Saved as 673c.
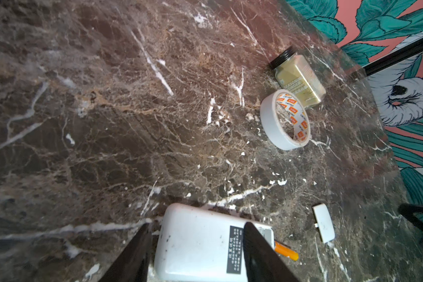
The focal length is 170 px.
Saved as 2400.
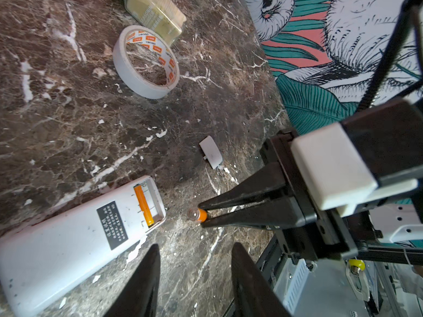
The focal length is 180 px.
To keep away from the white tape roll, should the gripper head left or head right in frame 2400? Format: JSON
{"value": "right"}
